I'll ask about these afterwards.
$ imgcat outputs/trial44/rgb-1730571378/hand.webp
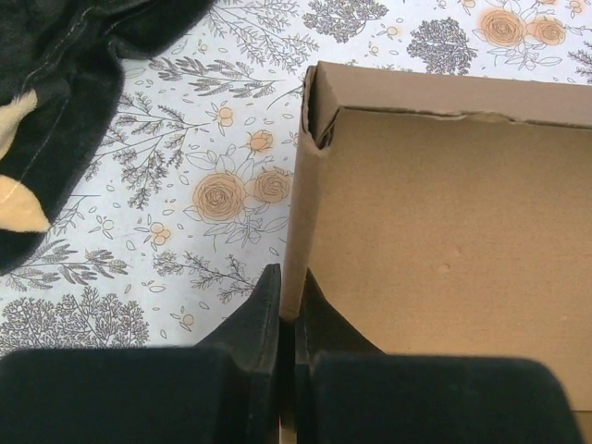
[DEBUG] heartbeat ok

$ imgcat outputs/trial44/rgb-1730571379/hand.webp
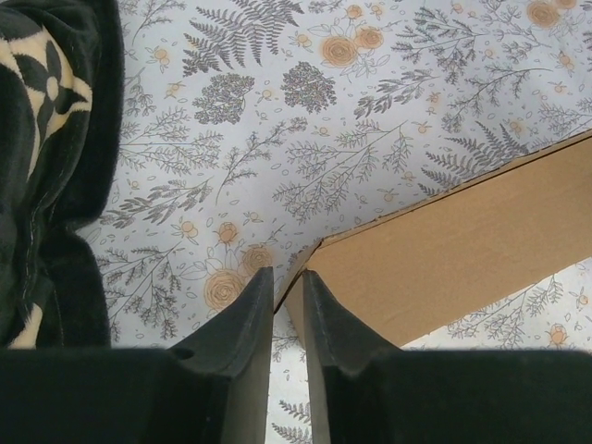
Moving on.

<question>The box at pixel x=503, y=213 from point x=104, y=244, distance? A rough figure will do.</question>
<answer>33 centimetres</answer>
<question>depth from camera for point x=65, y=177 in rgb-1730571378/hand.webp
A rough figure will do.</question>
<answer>30 centimetres</answer>
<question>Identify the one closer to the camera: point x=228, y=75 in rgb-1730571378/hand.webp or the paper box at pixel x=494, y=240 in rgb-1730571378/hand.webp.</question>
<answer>the paper box at pixel x=494, y=240 in rgb-1730571378/hand.webp</answer>
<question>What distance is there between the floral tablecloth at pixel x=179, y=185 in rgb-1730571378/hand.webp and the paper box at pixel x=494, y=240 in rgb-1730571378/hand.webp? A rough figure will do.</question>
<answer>22 centimetres</answer>
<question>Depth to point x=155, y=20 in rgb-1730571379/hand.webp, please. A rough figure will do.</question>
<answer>44 centimetres</answer>
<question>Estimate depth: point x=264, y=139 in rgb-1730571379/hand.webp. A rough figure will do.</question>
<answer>41 centimetres</answer>
